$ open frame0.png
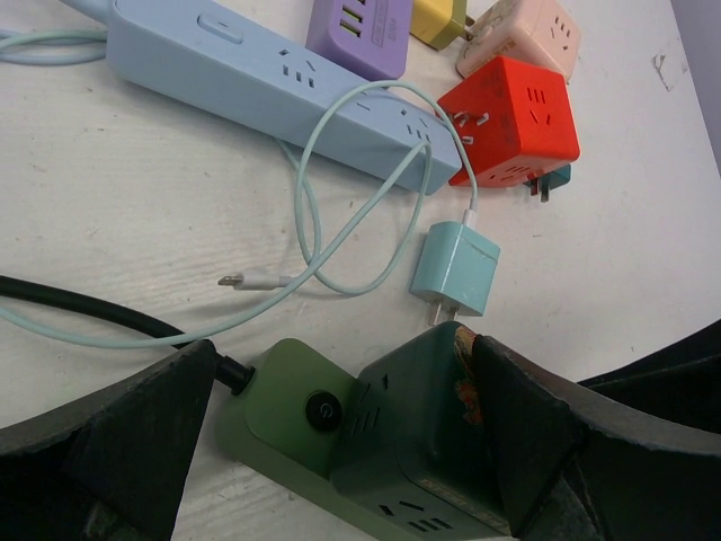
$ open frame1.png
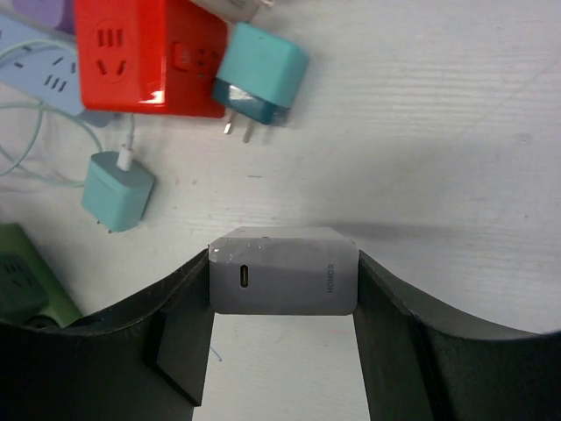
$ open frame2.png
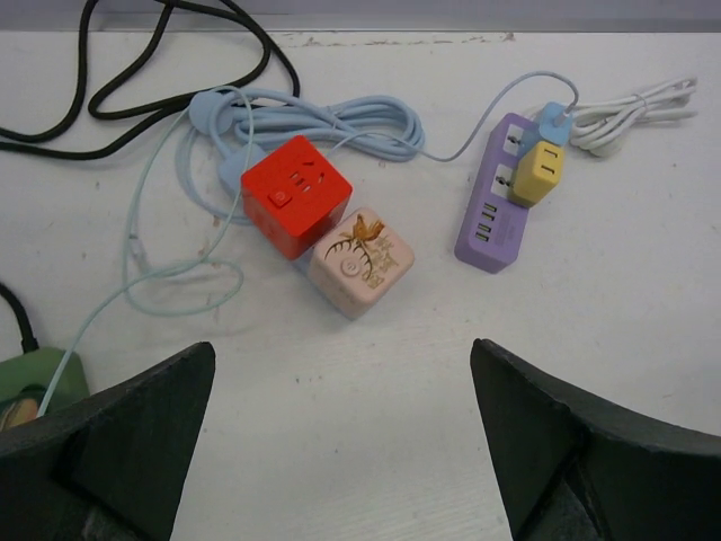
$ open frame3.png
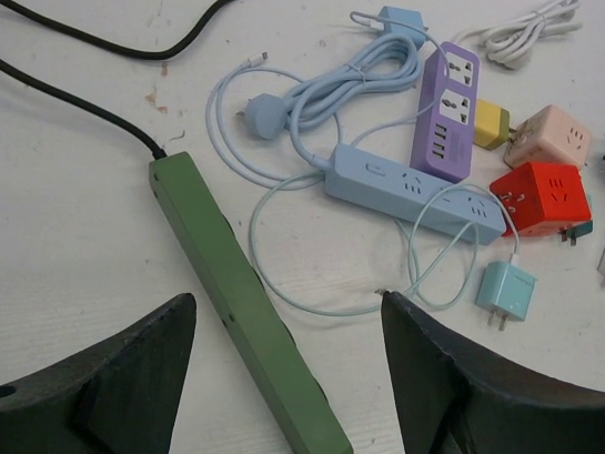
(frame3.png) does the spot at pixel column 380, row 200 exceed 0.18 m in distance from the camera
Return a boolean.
True
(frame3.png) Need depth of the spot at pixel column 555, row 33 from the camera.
0.546 m
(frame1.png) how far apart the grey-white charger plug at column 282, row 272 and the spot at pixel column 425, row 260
0.111 m
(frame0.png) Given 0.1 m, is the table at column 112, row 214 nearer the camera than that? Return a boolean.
False
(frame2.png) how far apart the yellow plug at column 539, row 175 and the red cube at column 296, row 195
0.202 m
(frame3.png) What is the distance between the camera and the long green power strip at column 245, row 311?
0.293 m
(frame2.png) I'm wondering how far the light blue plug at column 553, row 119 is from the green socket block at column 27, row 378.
0.456 m
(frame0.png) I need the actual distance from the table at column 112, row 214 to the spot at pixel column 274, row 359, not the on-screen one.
0.091 m
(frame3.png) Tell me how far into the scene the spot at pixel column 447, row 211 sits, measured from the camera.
0.373 m
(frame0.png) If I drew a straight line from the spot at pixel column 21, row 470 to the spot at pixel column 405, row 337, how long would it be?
0.198 m
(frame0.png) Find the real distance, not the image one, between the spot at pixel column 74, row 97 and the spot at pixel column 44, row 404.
0.123 m
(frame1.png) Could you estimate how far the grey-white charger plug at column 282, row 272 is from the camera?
0.125 m
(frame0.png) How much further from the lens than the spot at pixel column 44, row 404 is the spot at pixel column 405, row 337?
0.090 m
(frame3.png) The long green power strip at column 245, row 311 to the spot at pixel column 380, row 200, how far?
0.152 m
